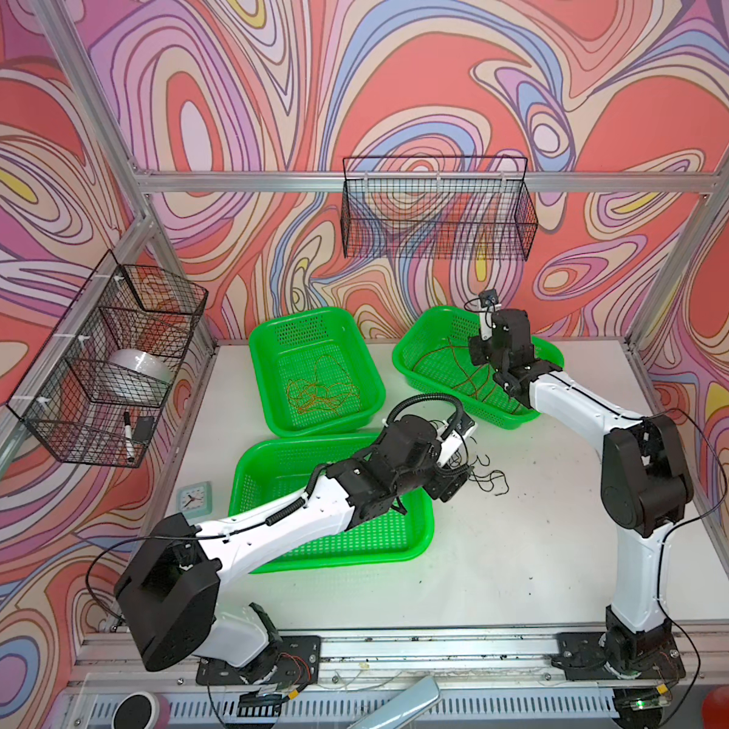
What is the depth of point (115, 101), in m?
0.81
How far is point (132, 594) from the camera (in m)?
0.44
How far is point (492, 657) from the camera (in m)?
0.76
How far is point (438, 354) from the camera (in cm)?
120.8
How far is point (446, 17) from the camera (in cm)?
75.3
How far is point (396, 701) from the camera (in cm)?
66.6
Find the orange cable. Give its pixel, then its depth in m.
(331, 387), 1.117 m
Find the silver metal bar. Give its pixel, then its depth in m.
(411, 702), 0.663 m
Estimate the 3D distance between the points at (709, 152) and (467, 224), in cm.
50.6
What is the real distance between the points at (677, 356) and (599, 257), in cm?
31.4
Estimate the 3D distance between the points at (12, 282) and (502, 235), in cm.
91.9
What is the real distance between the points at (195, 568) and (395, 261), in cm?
85.7
